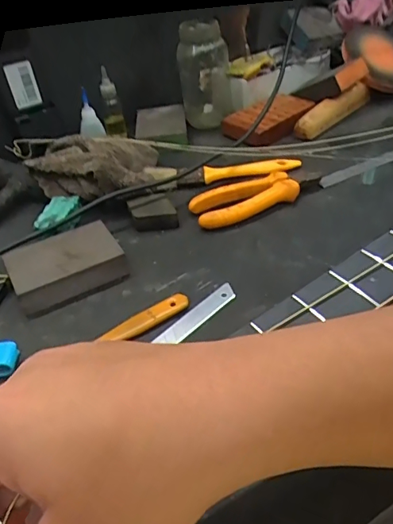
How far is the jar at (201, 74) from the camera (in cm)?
67.7
